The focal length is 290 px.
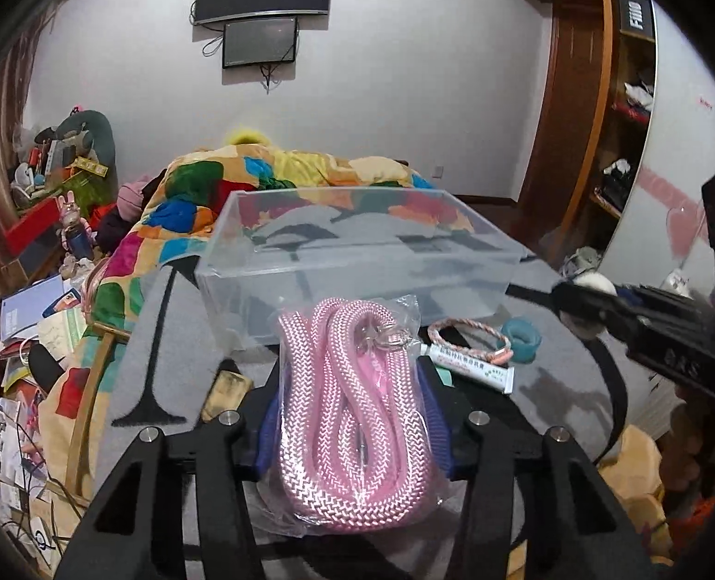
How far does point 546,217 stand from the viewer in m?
1.876

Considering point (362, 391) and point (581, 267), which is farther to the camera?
point (581, 267)

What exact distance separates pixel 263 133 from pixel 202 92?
0.475 meters

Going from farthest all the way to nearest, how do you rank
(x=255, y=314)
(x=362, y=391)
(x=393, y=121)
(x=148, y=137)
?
1. (x=393, y=121)
2. (x=148, y=137)
3. (x=255, y=314)
4. (x=362, y=391)

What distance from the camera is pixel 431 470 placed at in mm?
77

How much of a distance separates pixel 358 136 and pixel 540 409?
1.805 meters

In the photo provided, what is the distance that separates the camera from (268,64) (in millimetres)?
1152

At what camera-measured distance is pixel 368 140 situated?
165.6 centimetres

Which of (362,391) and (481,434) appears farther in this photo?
(362,391)

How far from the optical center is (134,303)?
0.382 meters

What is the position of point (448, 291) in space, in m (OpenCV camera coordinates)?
(0.073, 0.001, 0.222)

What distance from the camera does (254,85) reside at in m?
1.217

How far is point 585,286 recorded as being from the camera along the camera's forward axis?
0.134m

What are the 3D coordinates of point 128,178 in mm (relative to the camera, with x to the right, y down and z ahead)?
(-1430, -704, 1248)

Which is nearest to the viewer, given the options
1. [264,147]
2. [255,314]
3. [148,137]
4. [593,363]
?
[255,314]

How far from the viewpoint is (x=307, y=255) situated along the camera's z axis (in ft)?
1.057

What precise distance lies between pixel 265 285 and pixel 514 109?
246.6 cm

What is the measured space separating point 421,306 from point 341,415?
0.481 ft

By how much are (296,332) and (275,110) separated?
169.6 centimetres

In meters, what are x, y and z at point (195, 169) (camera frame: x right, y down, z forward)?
(-0.417, -0.313, 0.600)

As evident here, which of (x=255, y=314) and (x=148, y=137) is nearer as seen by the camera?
(x=255, y=314)

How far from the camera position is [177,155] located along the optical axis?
1315mm

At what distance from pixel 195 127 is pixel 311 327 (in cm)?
174.8
